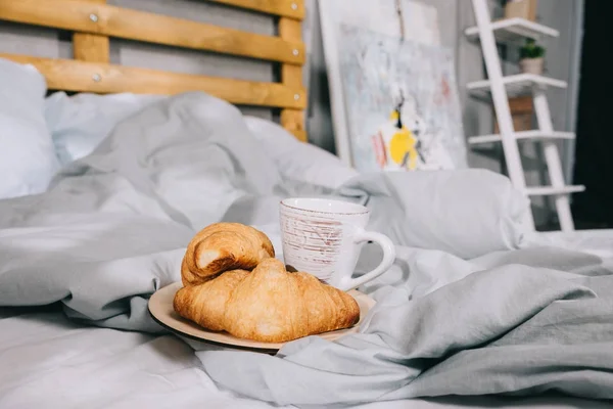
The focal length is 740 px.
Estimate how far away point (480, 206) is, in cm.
101.2
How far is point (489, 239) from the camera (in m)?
0.997
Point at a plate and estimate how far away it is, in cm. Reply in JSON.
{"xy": [223, 337], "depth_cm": 65.6}
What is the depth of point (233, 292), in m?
0.677
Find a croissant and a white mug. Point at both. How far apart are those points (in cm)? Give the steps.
Croissant: at (268, 305), depth ≈ 66.2 cm
White mug: at (329, 240), depth ≈ 75.9 cm
Gap across the image ≈ 7.8 cm
Depth gap = 75.9 - 66.2 = 9.7 cm
Straight-line distance = sqrt(gap across the image^2 + depth gap^2) = sqrt(7.8^2 + 9.7^2) = 12.4 cm
